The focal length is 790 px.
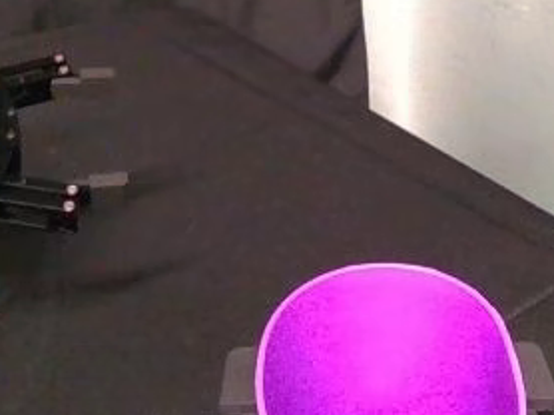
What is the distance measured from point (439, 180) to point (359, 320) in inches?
15.97

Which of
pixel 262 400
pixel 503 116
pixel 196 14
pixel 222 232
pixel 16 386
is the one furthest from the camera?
pixel 503 116

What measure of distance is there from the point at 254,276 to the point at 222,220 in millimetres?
64

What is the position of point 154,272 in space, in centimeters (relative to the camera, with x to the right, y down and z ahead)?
(-7.3, 3.8, 48.9)

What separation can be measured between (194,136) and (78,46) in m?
0.237

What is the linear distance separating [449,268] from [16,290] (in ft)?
0.846

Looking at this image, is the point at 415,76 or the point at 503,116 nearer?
the point at 503,116

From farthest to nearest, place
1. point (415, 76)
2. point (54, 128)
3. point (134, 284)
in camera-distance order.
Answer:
point (415, 76), point (54, 128), point (134, 284)

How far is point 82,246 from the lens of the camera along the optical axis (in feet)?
1.685

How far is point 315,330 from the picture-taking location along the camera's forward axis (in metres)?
0.169

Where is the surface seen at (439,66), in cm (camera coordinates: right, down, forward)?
(21.1, -18.3, 99.8)

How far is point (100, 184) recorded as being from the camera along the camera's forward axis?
1.283ft

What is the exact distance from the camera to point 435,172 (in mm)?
570

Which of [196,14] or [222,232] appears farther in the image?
[196,14]

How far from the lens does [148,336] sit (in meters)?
0.442

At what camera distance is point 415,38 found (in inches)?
40.18

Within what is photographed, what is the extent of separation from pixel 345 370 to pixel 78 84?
0.308m

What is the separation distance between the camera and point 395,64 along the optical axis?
3.534 feet

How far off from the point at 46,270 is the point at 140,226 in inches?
2.64

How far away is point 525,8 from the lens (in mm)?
833

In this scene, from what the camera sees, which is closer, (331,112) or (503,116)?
(331,112)

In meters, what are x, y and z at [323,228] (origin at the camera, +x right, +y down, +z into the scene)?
(0.031, 0.013, 0.519)

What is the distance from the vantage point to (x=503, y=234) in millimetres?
503
